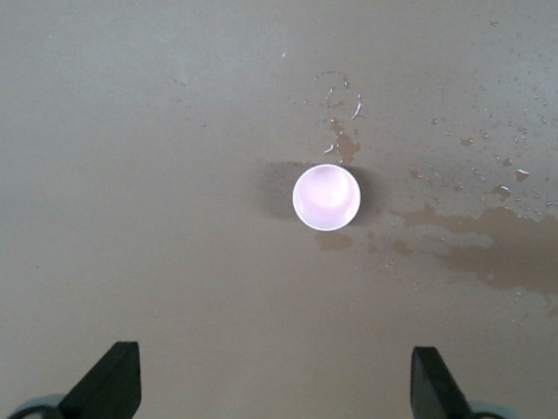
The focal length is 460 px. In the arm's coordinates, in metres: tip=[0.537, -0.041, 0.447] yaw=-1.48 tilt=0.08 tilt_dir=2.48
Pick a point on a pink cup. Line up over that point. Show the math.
Pink cup: at (327, 192)
Going straight down, the gripper lands at: (317, 194)
Offset right in the image ≈ 0.013 m
Offset up in the image ≈ 0.004 m
Image right, in the arm's axes = (cos(yaw), sin(yaw)) = (cos(-1.48), sin(-1.48)) = (0.091, -0.996)
Image up, in the arm's axes = (-sin(yaw), cos(yaw)) = (0.996, 0.091)
Move = offset right · image right + offset up · image up = 0.013 · (0.091, -0.996) + 0.004 · (0.996, 0.091) = (0.005, -0.013) m
Goal = tip + move = (0.537, -0.041) + (0.005, -0.013) = (0.542, -0.054) m
Length of the move = √(0.005² + (-0.013)²) = 0.014 m
Lined up to begin with (within 0.02 m)? 0.014 < 0.02, so yes
